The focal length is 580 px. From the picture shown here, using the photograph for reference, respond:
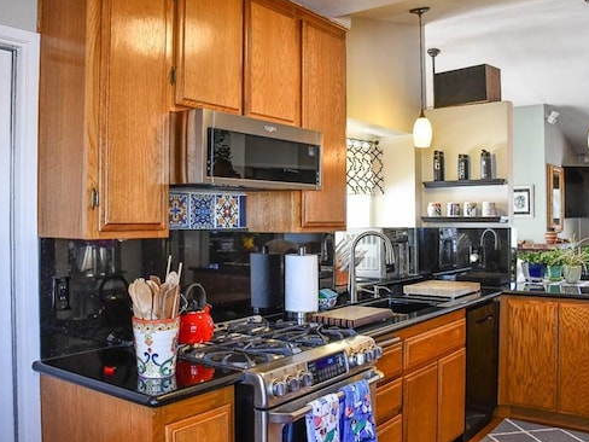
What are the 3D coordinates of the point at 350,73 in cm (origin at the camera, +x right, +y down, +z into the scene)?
(36, -94, 369)

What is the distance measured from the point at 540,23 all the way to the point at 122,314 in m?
3.70

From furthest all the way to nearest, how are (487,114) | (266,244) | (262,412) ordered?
(487,114) > (266,244) > (262,412)

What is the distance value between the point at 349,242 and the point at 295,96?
1251 millimetres

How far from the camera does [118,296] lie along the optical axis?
2254mm

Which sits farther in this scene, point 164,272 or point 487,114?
point 487,114

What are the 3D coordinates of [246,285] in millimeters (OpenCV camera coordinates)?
(-234, 316, 2821)

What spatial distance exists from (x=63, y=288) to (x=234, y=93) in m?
1.03

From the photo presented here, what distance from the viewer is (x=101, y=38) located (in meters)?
1.89

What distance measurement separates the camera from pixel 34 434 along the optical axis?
2046mm

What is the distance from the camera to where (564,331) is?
3815 millimetres

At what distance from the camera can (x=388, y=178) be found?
172 inches

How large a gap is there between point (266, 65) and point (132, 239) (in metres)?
0.97

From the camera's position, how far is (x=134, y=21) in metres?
1.99

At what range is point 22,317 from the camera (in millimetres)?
2039

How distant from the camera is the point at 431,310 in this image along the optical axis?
10.4ft

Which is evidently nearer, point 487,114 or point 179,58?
point 179,58

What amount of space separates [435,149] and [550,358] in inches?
65.3

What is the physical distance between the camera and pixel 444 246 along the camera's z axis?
4438 mm

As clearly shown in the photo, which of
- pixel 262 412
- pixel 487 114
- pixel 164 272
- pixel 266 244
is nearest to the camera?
pixel 262 412

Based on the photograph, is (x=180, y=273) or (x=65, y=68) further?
(x=180, y=273)

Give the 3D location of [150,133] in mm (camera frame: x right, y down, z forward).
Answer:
(-518, -314, 2052)

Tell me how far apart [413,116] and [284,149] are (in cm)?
217
